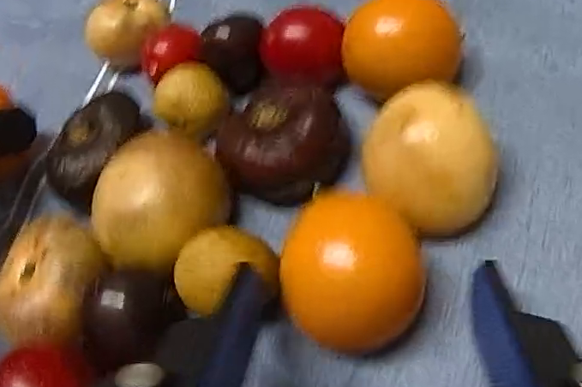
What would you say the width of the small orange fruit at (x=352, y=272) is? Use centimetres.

About 3.4 centimetres

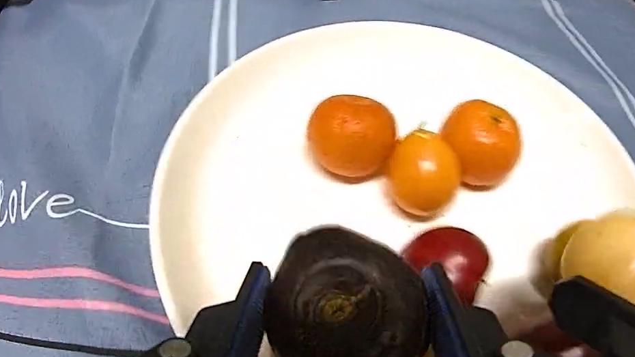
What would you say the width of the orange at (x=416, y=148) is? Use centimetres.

About 3.5 centimetres

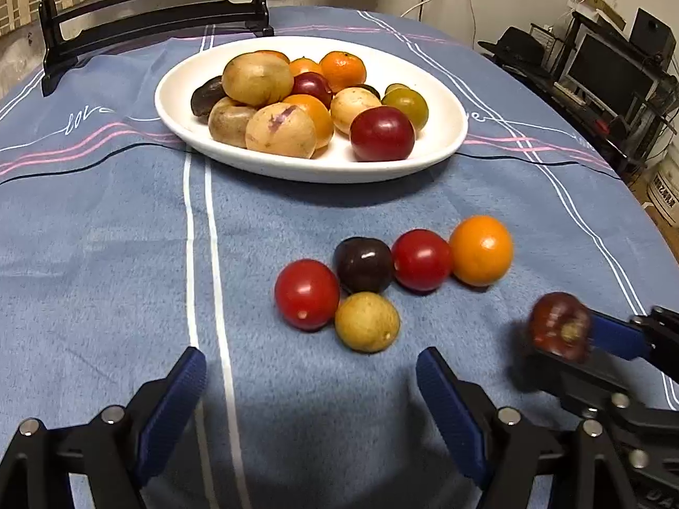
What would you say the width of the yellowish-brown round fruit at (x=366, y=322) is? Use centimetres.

About 2.7 centimetres

